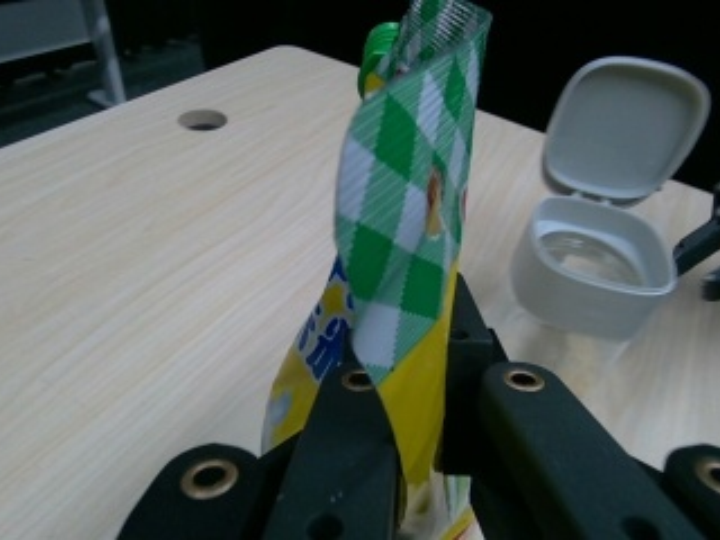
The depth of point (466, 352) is 3.2 in.
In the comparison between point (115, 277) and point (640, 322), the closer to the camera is point (640, 322).
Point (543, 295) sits 10.0 in from the camera.
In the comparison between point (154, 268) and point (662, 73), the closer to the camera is point (662, 73).
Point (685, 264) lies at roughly 13.1 in from the camera.
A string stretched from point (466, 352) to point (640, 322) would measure 8.2 in.
